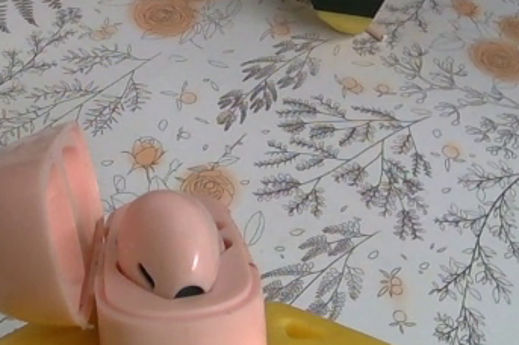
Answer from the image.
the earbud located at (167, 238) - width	1.3 centimetres
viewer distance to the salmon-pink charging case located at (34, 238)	6.3 centimetres
